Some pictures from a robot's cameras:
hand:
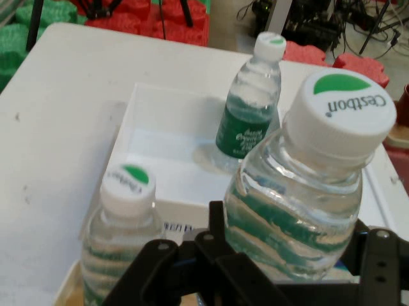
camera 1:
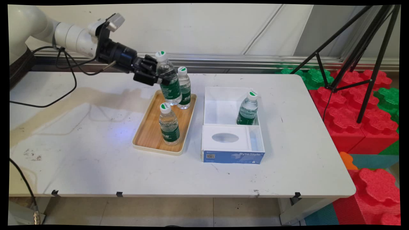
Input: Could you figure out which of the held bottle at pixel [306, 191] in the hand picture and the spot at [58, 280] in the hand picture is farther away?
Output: spot at [58, 280] in the hand picture
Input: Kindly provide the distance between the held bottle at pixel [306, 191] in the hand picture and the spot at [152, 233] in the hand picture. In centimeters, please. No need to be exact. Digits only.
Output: 14
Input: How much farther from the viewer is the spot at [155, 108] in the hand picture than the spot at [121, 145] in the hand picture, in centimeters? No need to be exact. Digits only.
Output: 9
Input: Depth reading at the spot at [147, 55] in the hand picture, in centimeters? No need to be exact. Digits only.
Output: 71
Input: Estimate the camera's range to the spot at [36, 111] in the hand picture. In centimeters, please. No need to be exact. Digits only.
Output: 55
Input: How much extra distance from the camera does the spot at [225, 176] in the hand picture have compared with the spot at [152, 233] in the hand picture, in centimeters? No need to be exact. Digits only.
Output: 27
